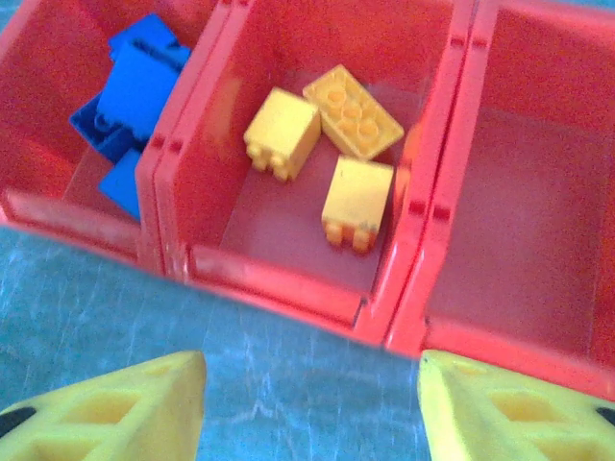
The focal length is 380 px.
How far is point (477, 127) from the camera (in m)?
0.25
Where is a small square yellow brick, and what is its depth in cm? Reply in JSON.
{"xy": [356, 204], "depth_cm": 20.4}
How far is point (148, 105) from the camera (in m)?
0.20
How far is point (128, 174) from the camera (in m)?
0.22
